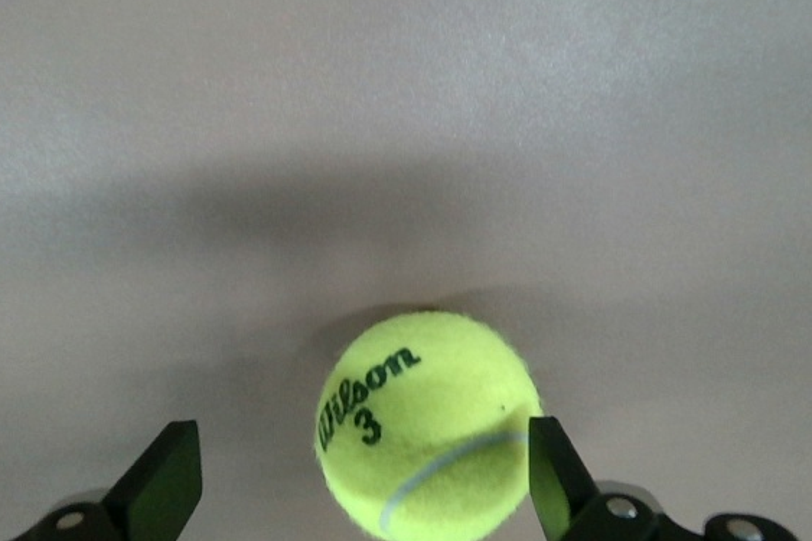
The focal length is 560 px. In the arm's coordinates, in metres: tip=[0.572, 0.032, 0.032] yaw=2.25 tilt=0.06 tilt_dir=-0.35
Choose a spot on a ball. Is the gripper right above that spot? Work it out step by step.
Ball: at (427, 430)
Going straight down, the gripper lands at: (364, 429)
Offset right in the picture ≈ 0.018 m
Offset up in the picture ≈ 0.007 m
Picture right, in the arm's axes = (cos(yaw), sin(yaw)) = (cos(2.25), sin(2.25)) = (-0.628, 0.778)
Picture up, in the arm's axes = (-sin(yaw), cos(yaw)) = (-0.778, -0.628)
Move = offset right × picture right + offset up × picture up = 0.018 × (-0.628, 0.778) + 0.007 × (-0.778, -0.628) = (-0.017, 0.010) m
New position = tip + move = (0.572, 0.032) + (-0.017, 0.010) = (0.555, 0.042) m
Distance to move = √((-0.017)² + 0.010²) = 0.01972 m
Lined up (within 0.02 m)? 0.01972 < 0.02, so yes
